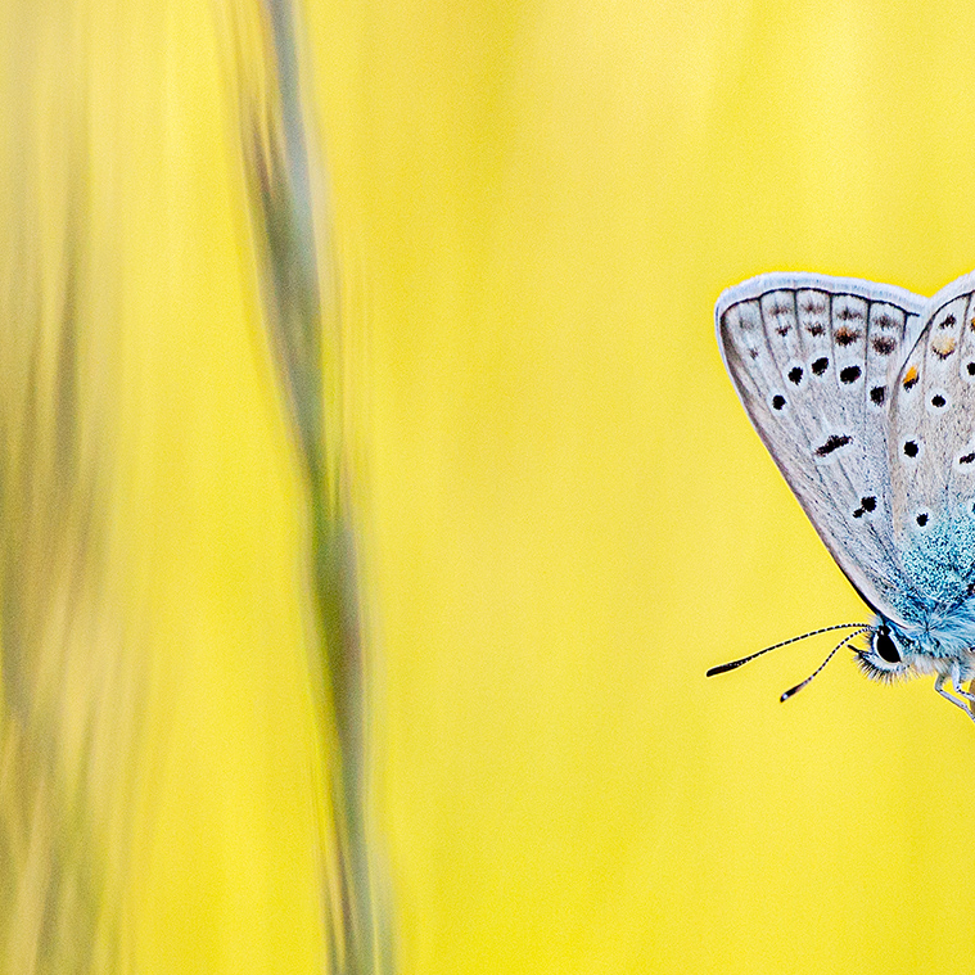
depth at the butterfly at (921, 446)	91 millimeters
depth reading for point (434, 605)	96 millimeters
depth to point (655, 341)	96 millimeters
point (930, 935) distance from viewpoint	96 millimeters
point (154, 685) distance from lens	95 millimeters
